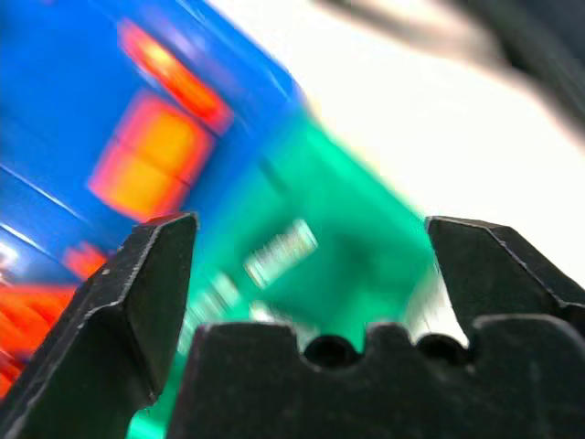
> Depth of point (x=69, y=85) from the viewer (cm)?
19.6 centimeters
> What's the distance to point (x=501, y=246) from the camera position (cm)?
7.1 centimeters
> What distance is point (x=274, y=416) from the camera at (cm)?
3.9 centimeters
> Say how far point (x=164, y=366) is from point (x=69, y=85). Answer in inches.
7.4 inches
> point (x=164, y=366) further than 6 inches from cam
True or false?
false
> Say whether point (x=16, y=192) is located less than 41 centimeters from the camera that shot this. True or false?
true
